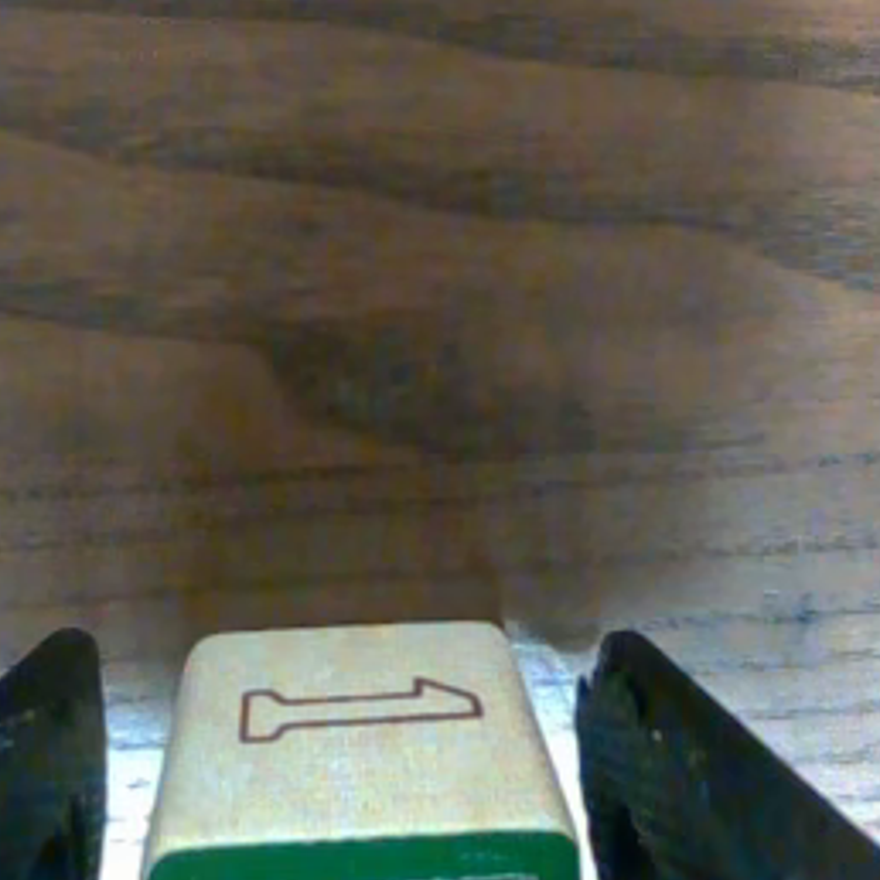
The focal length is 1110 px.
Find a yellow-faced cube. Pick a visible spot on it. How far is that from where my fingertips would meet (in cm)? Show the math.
Where the fingertips would meet: pixel (324, 696), depth ≈ 9.5 cm
Yellow-faced cube: pixel (363, 796), depth ≈ 7.4 cm
Ahead = object depth - fingertip depth = 7.4 - 9.5 = -2.1 cm
Right of the fingertips ≈ 0.3 cm
Down from the fingertips ≈ -0.1 cm
Straight-line distance = √(ahead² + right² + down²) = √((-2.1)² + 0.3² + (-0.1)²) = 2.1 cm
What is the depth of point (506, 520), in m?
0.10
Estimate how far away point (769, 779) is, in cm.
7.0
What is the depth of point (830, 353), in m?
0.10
